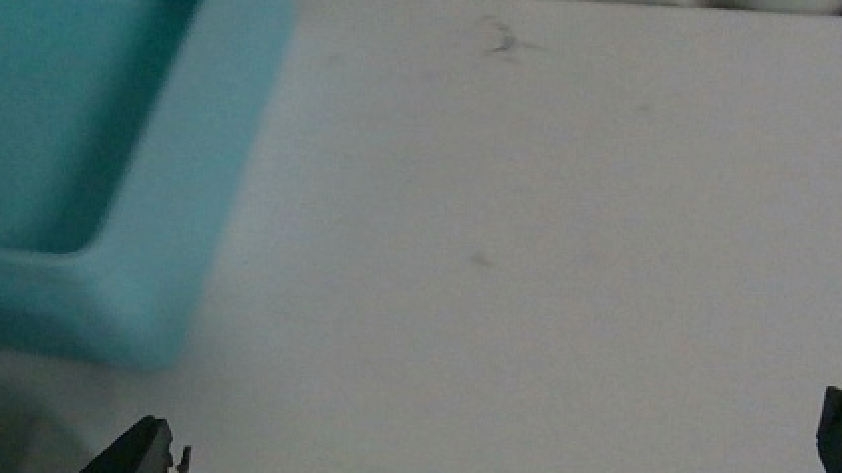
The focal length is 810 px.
Give the along-axis distance from the fingertip plane to the blue box at (23, 23). (in mm)
381 millimeters
Gripper needs to go left or right to reach the blue box at (23, 23)?
left
